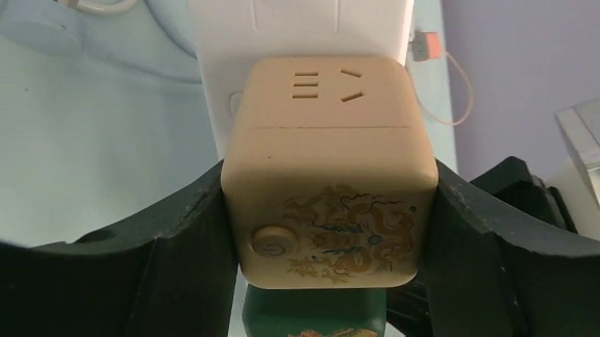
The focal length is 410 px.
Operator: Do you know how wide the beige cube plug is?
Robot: 5.6cm.
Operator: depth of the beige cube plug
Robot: 10.4cm.
